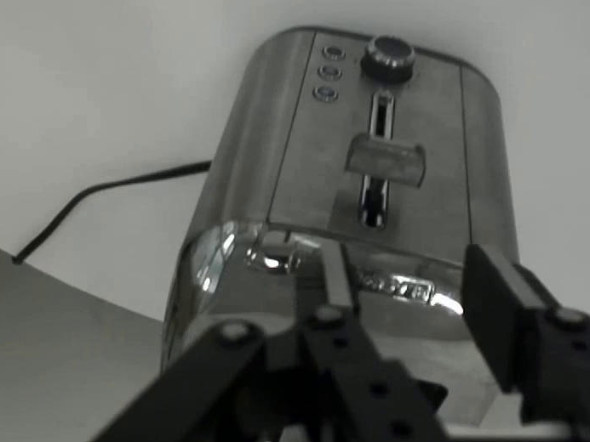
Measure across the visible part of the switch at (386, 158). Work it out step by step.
Real span ≈ 3.1 cm
Opposite edges: (348, 150), (426, 168)
Apparent span = √((426 − 348)² + (168 − 150)²) = 80 px
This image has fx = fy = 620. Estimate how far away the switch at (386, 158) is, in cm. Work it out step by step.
Distance = focal length × real span ÷ apparent span = 620 × 3.1 ÷ 80 = 24.0 cm
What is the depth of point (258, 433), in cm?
11.9
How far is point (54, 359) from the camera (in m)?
0.824
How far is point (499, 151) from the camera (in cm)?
29.5
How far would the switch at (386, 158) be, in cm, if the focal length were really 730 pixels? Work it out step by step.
Distance = focal length × real span ÷ apparent span = 730 × 3.1 ÷ 80 = 28.3 cm
